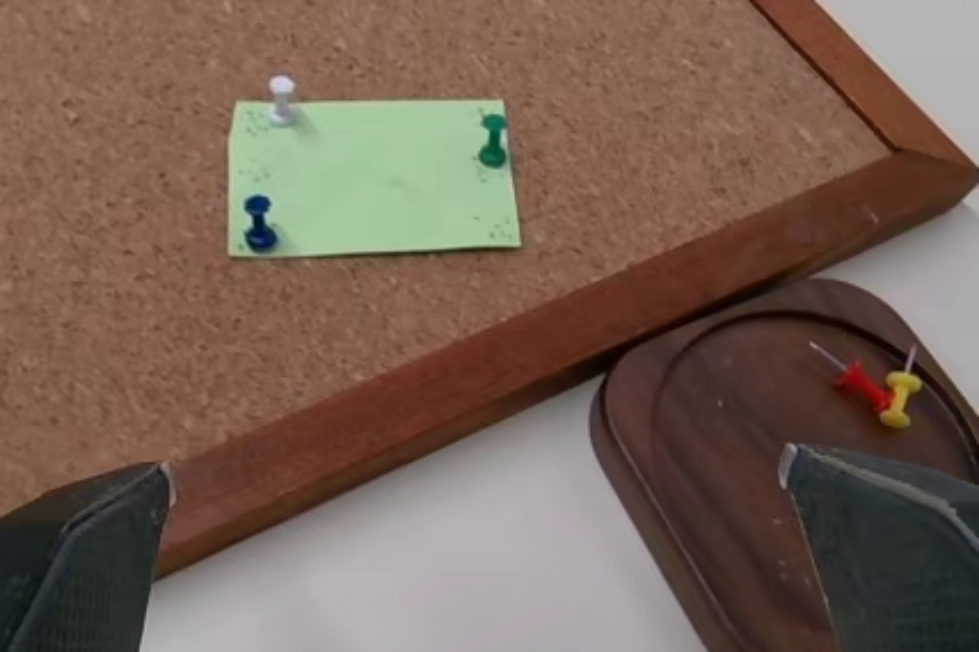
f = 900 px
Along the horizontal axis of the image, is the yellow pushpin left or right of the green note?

Right

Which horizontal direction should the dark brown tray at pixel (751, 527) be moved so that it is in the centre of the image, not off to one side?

Left

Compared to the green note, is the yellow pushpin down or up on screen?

Down

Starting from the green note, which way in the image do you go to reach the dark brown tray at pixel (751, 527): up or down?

Down

